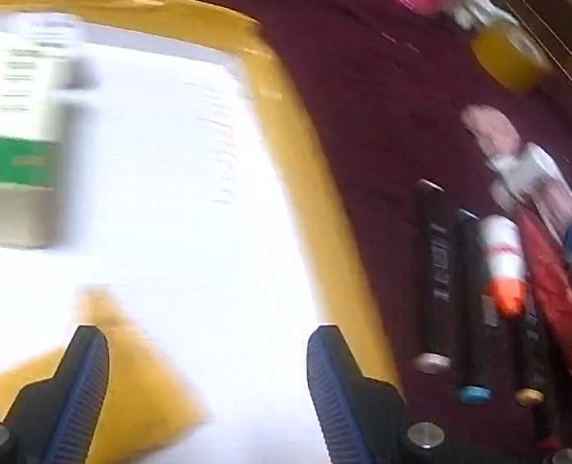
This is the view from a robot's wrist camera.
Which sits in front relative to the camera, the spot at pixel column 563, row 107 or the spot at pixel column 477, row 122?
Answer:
Pretty sure it's the spot at pixel column 477, row 122.
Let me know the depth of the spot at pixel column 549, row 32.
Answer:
Roughly 1.263 meters.
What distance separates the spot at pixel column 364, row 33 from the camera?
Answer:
Roughly 0.501 meters from the viewpoint.
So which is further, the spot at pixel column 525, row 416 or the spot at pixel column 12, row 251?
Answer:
the spot at pixel column 525, row 416
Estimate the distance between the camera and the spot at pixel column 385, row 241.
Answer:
0.317 meters or so.
